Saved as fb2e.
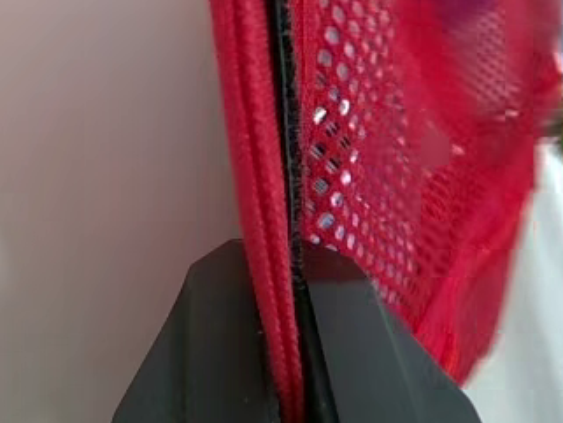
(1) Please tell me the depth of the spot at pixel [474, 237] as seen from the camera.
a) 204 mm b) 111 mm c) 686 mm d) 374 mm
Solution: a
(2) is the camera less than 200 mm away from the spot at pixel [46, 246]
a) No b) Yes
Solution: b
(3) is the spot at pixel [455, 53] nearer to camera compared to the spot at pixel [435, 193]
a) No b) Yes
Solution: a
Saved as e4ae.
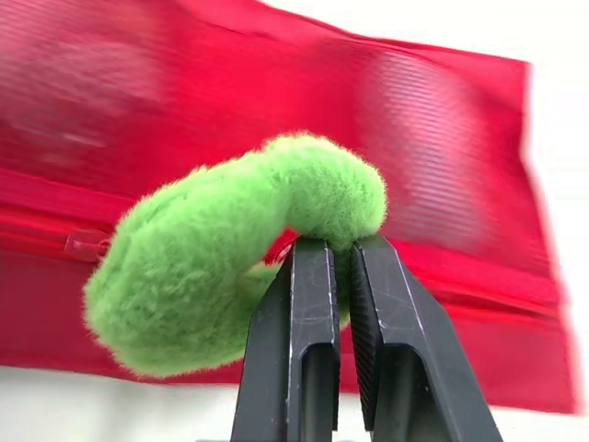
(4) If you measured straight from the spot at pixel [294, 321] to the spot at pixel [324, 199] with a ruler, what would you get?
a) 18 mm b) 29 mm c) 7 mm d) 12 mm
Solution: b
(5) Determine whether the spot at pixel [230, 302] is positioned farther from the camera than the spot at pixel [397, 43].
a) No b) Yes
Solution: a
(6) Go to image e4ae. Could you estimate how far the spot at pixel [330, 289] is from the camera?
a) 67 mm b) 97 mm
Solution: a
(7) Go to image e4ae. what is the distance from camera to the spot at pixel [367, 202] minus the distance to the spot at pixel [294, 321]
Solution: 23 mm
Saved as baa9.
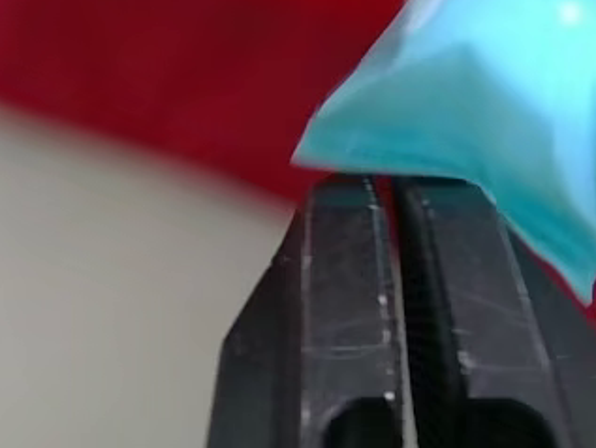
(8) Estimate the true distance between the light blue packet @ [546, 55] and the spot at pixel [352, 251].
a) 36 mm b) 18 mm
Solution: a
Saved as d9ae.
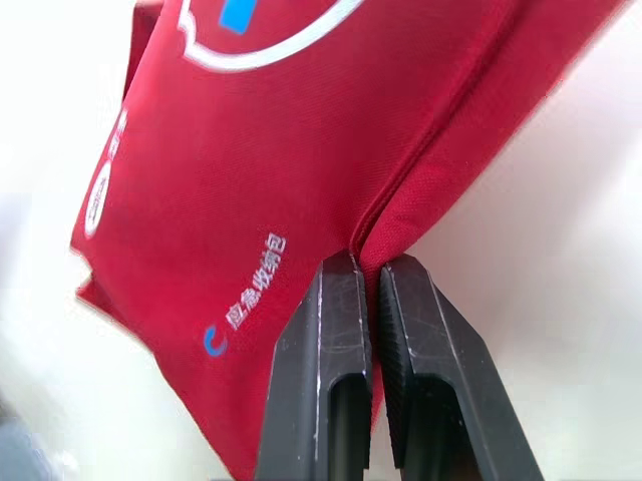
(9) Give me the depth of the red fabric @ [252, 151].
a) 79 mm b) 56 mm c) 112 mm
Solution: c
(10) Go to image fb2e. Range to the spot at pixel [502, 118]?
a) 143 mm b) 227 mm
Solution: b
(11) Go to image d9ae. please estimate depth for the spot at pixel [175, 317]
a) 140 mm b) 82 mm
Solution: a
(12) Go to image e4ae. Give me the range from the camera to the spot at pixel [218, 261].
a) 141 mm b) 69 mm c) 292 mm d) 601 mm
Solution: b
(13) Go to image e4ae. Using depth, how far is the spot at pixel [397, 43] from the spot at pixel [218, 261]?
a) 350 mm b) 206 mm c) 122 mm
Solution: b
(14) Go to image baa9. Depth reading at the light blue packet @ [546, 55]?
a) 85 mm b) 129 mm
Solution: a
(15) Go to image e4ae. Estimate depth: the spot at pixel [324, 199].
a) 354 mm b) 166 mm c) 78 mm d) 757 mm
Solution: c
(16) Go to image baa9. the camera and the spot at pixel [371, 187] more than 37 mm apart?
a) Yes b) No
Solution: a
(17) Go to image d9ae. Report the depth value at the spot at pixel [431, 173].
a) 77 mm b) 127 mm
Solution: a
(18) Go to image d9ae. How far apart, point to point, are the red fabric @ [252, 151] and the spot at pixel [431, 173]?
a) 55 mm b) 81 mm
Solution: a
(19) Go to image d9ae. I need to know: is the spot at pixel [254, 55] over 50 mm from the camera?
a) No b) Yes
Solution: b
